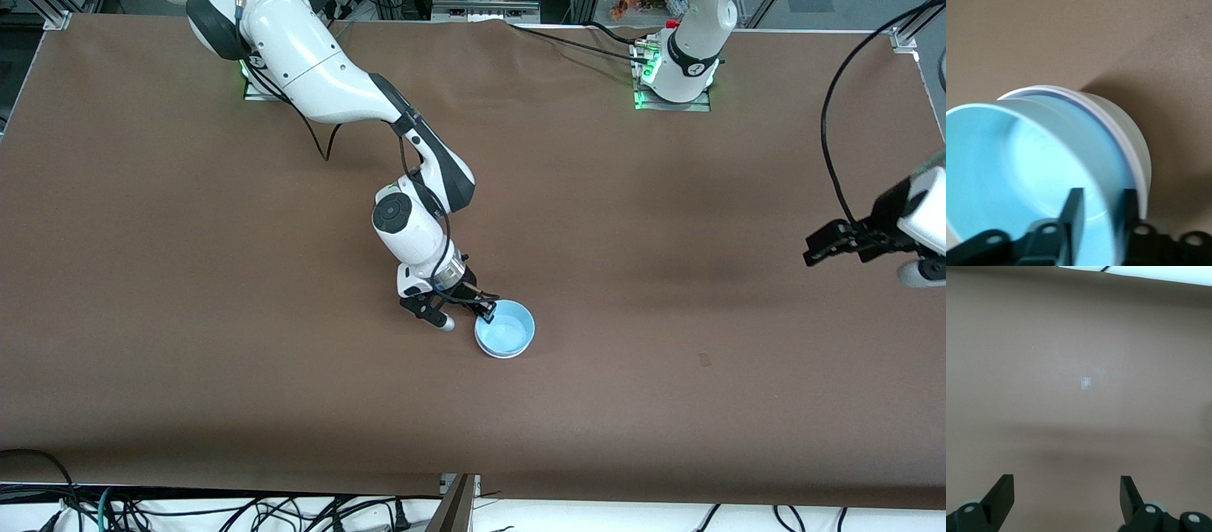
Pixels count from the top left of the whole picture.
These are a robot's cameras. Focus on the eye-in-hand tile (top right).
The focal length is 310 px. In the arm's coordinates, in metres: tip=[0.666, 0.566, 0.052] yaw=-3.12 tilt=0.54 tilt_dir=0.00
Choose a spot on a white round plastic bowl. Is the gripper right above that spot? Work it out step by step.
White round plastic bowl: pixel (1137, 141)
Going straight down, the gripper lands at: (1150, 175)
Error right in the picture ~ 0.001 m
Error up in the picture ~ 0.029 m
Picture right, in the arm's axes = (cos(yaw), sin(yaw)) = (cos(-3.12), sin(-3.12)) = (-1.000, -0.022)
Picture up, in the arm's axes = (-sin(yaw), cos(yaw)) = (0.022, -1.000)
Move = error right * picture right + error up * picture up = 0.001 * (-1.000, -0.022) + 0.029 * (0.022, -1.000) = (0.000, -0.029) m
Target = tip + move = (0.666, 0.566) + (0.000, -0.029) = (0.666, 0.537) m
Length of the move = sqrt(0.000**2 + (-0.029)**2) = 0.029 m
Lined up (within 0.02 m)? 0.029 >= 0.02, so no
